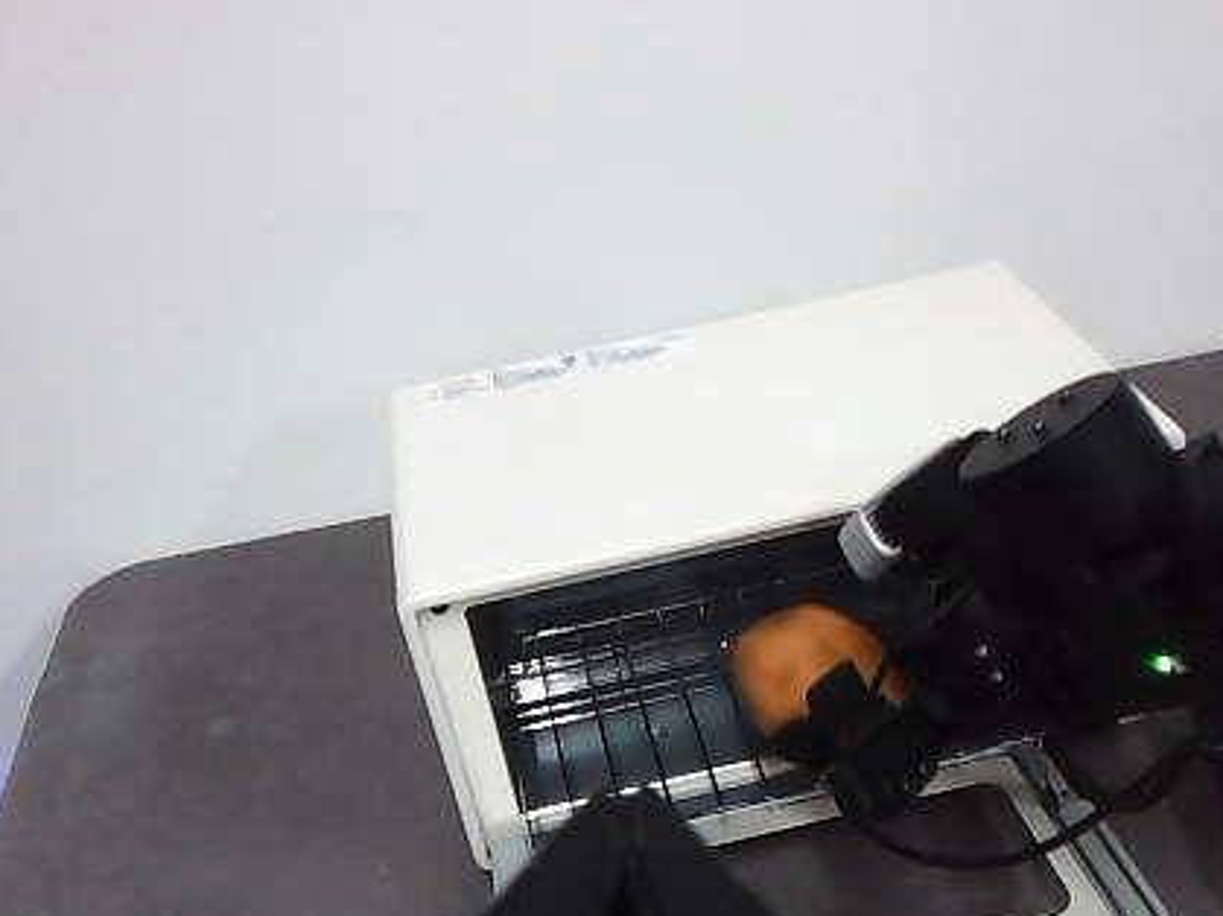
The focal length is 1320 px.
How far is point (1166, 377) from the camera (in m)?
1.014
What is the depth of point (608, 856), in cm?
11.2
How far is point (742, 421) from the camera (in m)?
0.644
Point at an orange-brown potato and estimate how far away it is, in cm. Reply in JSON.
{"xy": [786, 649], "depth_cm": 60.7}
